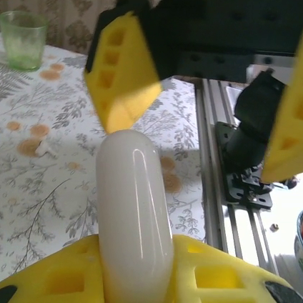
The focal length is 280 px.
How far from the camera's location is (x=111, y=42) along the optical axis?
15.0 cm

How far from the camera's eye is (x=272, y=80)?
15.17 inches

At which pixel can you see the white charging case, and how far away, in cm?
(133, 222), 7.4 cm

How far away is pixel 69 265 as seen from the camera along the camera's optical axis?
70 mm

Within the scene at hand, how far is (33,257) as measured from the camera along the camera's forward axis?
27.7cm

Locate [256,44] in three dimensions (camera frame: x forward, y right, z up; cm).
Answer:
(15.2, 5.6, 5.8)

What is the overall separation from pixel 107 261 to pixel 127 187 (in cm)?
2.1

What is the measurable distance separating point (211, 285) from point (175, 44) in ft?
0.481

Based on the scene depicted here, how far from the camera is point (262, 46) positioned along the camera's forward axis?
151 millimetres

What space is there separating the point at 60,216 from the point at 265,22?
0.924 ft

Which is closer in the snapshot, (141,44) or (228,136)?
(141,44)

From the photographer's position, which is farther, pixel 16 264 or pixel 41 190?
pixel 41 190

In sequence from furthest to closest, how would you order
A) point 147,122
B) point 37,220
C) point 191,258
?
point 147,122
point 37,220
point 191,258

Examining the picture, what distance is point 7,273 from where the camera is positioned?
26.0 cm

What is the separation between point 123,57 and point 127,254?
0.343 ft

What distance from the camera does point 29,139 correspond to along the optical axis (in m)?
0.400

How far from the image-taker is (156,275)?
6.9 centimetres

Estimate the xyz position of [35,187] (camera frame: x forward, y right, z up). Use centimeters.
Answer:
(34.1, -14.6, -4.5)
